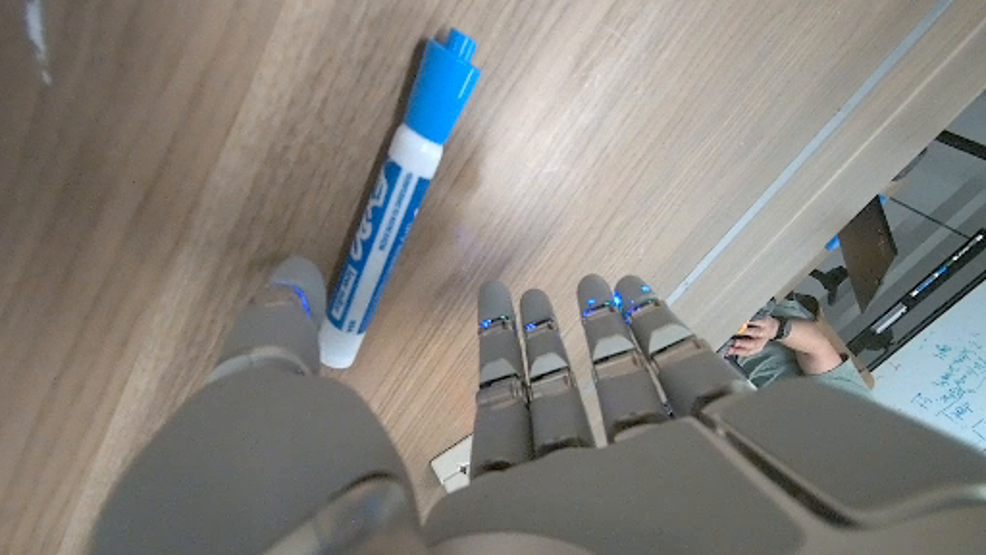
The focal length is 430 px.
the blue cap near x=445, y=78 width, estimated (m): 0.015
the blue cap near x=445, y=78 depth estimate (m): 0.114
